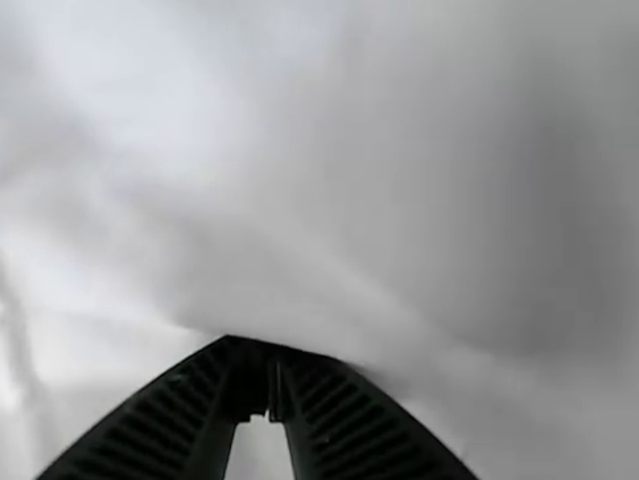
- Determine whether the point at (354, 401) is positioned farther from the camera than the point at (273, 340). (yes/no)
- No.
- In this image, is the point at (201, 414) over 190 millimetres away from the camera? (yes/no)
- No.
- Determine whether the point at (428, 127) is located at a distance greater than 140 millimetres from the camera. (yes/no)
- No.
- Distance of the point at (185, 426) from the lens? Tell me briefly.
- Looking through the camera, the point at (185, 426) is about 97 millimetres away.
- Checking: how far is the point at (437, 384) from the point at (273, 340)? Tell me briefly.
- Straight-line distance, the point at (437, 384) to the point at (273, 340): 35 millimetres.
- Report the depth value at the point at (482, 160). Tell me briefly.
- Along the camera's viewing axis, the point at (482, 160) is 108 millimetres out.
